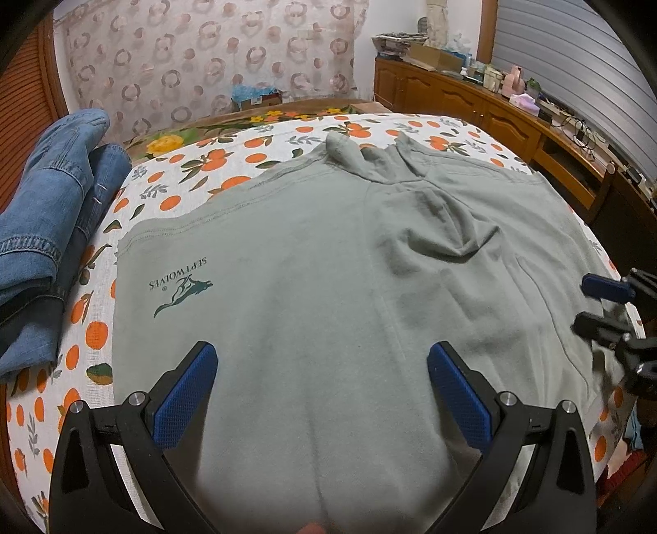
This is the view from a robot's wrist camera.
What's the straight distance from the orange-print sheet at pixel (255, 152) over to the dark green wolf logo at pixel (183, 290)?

16.4 centimeters

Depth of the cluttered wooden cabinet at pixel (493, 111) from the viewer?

88.7 centimeters

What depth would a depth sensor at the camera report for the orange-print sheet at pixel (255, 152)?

22.9 centimeters

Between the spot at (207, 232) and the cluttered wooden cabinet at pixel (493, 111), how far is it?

147.9 centimeters

